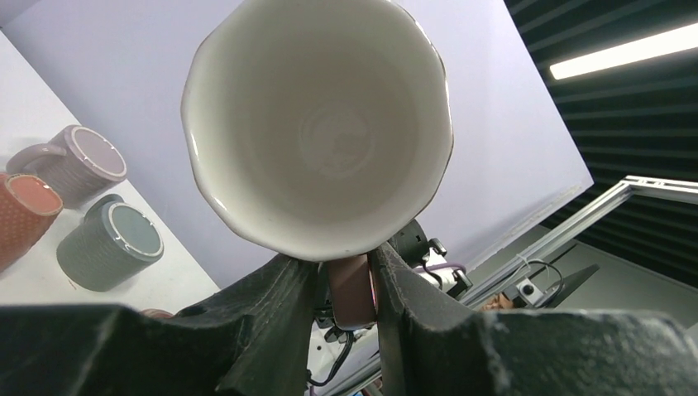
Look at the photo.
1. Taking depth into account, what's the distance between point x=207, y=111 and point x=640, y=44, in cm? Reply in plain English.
The direct distance between point x=207, y=111 and point x=640, y=44 works out to 224.1 cm.
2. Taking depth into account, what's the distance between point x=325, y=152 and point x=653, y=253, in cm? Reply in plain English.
The direct distance between point x=325, y=152 and point x=653, y=253 works out to 416.8 cm.
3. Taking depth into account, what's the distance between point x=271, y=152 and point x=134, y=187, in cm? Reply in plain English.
The direct distance between point x=271, y=152 and point x=134, y=187 works out to 76.0 cm.
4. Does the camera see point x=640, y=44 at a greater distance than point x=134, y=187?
yep
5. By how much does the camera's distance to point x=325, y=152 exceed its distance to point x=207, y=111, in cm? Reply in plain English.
In this image, point x=325, y=152 is behind point x=207, y=111 by roughly 3.1 cm.
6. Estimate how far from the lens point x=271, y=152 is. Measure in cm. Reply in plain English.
By my estimate, point x=271, y=152 is 13.8 cm from the camera.
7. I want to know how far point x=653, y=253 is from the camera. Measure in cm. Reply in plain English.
Seen from the camera, point x=653, y=253 lies at a depth of 319.3 cm.
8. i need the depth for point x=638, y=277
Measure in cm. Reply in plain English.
From the lens, point x=638, y=277 is about 329.8 cm away.
